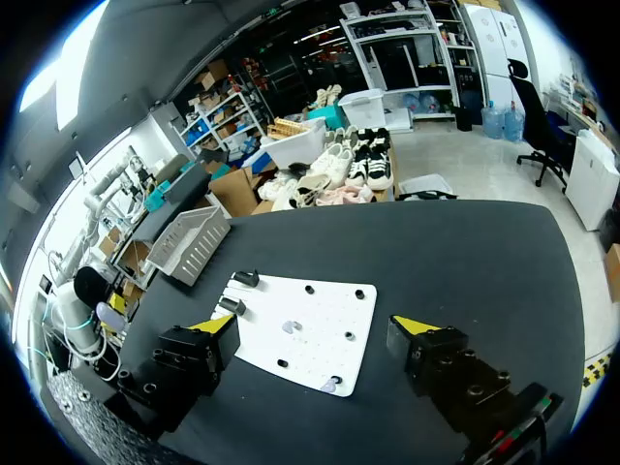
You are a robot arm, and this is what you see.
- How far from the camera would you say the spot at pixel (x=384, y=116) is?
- approximately 111.4 centimeters
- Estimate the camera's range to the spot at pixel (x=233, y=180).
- approximately 155.7 centimeters
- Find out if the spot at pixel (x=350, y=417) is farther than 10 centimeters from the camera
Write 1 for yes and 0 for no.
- 1
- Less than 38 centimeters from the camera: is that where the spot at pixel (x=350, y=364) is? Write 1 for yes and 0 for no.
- 1
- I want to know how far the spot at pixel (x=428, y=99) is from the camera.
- approximately 192.0 centimeters
